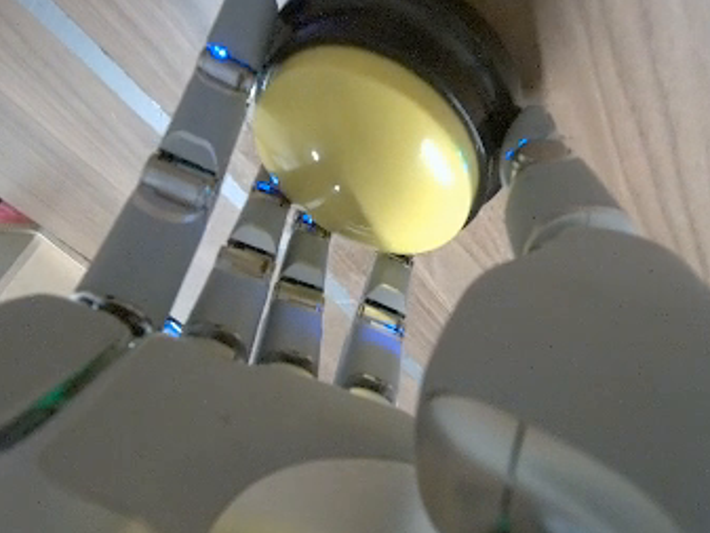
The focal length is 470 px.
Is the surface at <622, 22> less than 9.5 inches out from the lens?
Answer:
Yes
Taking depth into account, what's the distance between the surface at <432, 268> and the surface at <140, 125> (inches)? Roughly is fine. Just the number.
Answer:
6
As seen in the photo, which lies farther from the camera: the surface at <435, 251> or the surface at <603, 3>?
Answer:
surface at <435, 251>
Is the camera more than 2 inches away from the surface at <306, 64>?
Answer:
Yes
